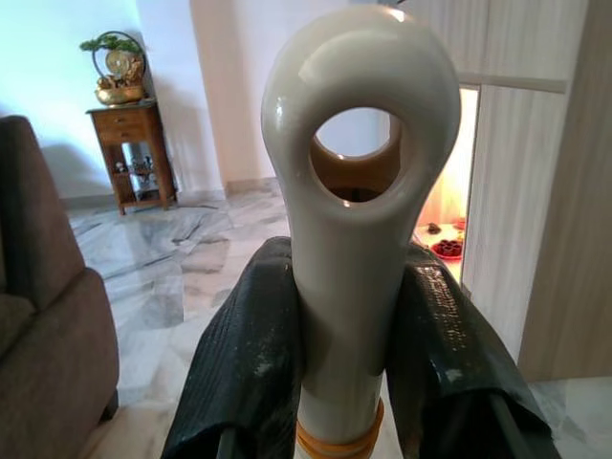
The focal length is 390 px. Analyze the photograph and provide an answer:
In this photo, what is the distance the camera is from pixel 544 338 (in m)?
0.990

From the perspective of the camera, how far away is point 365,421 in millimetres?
98

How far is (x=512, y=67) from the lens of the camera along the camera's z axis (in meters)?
0.956

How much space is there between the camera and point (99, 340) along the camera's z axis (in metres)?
0.920

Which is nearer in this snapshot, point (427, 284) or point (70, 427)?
point (427, 284)

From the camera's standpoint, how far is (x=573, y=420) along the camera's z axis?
939 mm

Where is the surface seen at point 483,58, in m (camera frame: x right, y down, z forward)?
(0.494, -0.484, 1.104)

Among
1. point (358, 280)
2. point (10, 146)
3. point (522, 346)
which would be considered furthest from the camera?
point (522, 346)

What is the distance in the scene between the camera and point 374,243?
61 millimetres

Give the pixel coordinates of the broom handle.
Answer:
[359, 191]

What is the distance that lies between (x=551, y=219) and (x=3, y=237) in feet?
3.773

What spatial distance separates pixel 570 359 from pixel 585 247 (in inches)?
13.29

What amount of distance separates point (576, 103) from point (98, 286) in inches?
43.74

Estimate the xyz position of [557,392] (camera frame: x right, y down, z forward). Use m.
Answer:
(0.649, 0.429, 1.017)

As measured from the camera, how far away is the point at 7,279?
0.779 metres

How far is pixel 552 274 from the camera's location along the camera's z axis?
0.911m

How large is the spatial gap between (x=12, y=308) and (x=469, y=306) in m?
0.923

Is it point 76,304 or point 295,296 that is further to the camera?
point 76,304
